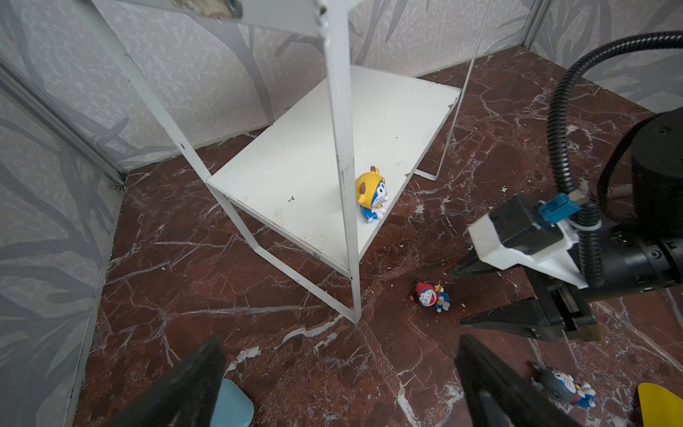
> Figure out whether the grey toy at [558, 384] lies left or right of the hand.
My answer: right.
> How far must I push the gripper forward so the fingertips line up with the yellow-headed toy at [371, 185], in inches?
Approx. 4.9 inches.
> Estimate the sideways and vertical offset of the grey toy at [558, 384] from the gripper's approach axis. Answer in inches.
Shift 9.2 inches right and 7.0 inches down.
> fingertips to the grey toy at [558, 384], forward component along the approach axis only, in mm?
86 millimetres ahead.
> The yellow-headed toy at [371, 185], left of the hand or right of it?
For the yellow-headed toy at [371, 185], it's right.
